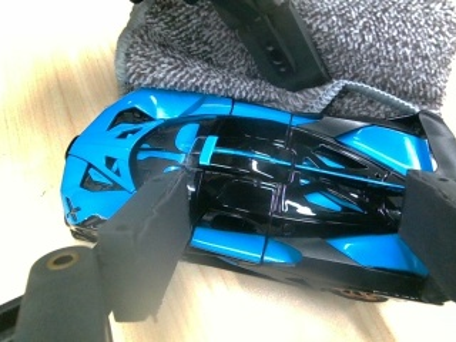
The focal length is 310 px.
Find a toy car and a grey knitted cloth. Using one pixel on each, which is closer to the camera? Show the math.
Toy car: pixel (295, 183), depth ≈ 10.2 cm
Grey knitted cloth: pixel (386, 40), depth ≈ 12.3 cm
Depths: 10.2 < 12.3
Closer to the camera: toy car
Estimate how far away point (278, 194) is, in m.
0.100
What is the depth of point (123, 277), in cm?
6.5
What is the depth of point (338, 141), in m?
0.114
